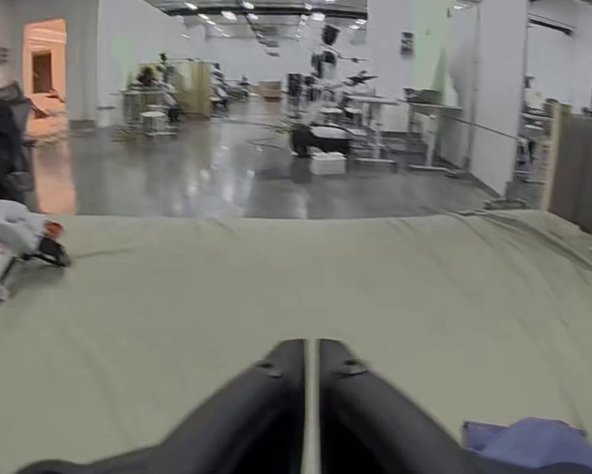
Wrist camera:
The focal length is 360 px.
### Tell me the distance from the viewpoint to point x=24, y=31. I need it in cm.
490.6cm.

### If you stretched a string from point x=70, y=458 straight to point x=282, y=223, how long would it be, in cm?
78.4cm.

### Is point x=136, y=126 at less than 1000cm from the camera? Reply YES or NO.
YES.

